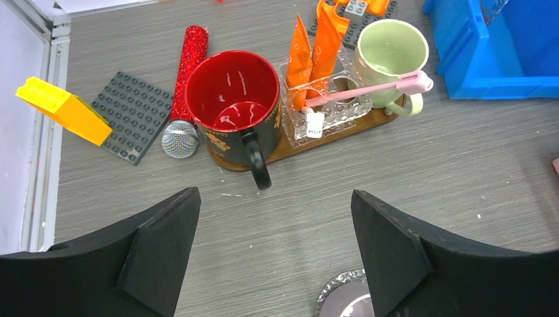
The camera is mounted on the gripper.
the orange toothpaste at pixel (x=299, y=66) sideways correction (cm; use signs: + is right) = +2.6
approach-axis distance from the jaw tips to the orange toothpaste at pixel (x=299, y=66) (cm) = 20.0
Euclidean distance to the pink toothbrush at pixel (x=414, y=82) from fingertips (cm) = 19.6
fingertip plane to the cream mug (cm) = 29.4
